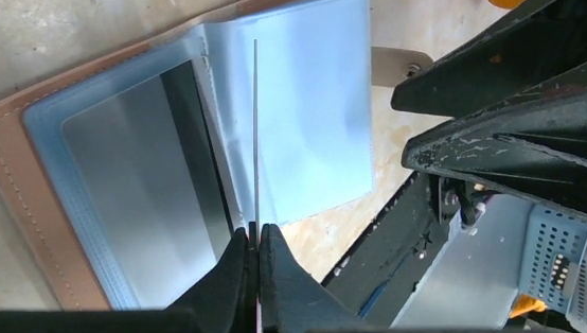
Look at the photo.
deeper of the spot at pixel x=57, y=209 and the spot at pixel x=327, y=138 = the spot at pixel x=327, y=138
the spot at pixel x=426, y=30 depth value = 0.312m
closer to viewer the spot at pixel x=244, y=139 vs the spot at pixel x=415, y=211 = the spot at pixel x=244, y=139
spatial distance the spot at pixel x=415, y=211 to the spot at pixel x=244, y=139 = 0.230m
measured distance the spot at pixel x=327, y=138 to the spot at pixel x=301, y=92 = 0.026m
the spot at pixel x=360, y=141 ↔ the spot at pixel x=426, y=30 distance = 0.140m
